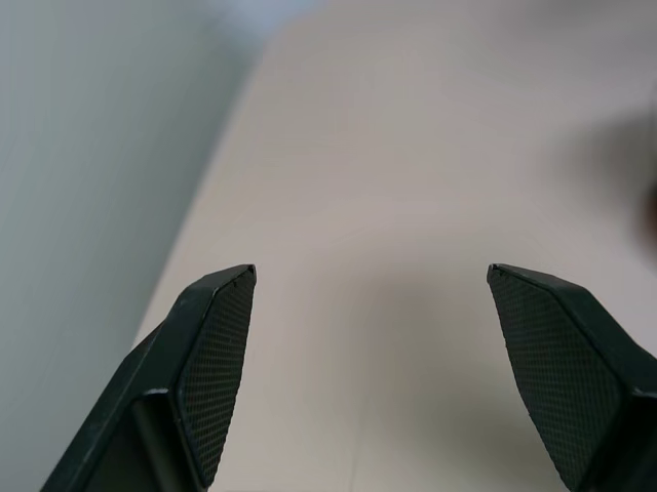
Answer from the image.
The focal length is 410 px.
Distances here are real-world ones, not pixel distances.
The distance separating the spot at pixel (518,353) and the spot at pixel (566,334) is roughly 2 centimetres.
The distance between the lens and the spot at pixel (518,353) is 9 centimetres.
Going straight from the spot at pixel (538,288) to the spot at pixel (203,433) covers 7 centimetres.
Looking through the camera, the spot at pixel (597,461) is about 6 centimetres away.
Relative to the camera, the spot at pixel (203,433) sits at a depth of 7 centimetres.
Looking through the camera, the spot at pixel (566,334) is about 7 centimetres away.
The spot at pixel (191,458) appears at a camera distance of 6 centimetres.
